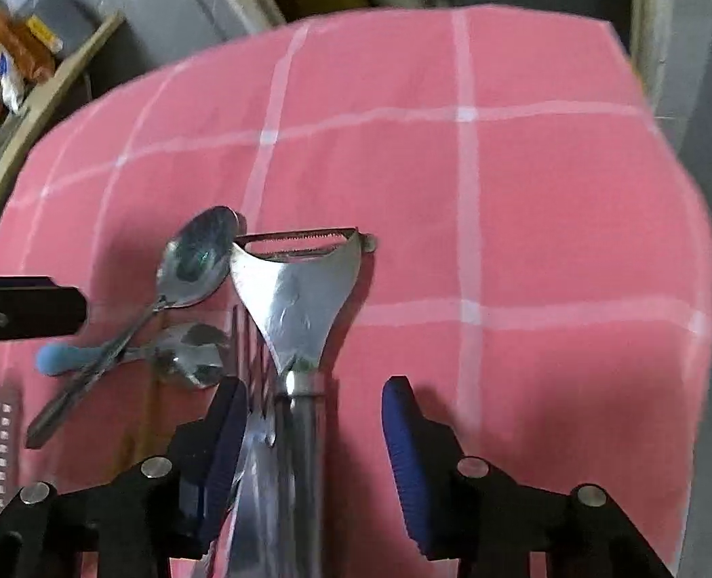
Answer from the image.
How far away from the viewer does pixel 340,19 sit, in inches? roughly 8.4in
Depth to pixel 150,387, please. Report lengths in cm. roughly 15.5cm
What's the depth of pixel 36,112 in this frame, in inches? roughly 17.7in
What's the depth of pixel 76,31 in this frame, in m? roughly 0.505m
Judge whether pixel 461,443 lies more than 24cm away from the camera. no
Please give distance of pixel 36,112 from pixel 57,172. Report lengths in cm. roughly 37.0cm
